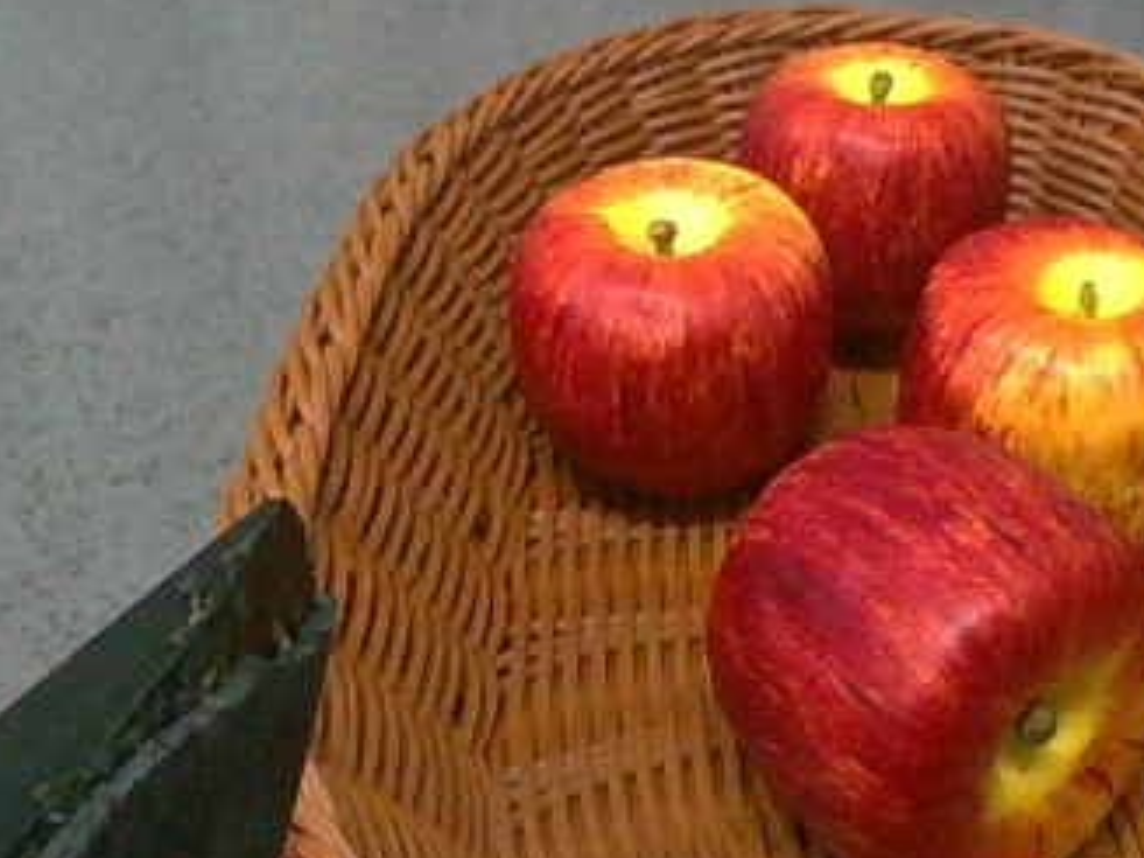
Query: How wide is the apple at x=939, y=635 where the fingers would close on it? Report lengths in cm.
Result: about 7.6 centimeters
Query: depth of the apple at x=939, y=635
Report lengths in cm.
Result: about 19.6 centimeters
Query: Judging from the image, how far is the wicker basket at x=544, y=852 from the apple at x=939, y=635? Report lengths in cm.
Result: about 8.6 centimeters
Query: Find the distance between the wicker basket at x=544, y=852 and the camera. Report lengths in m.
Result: about 0.233 meters
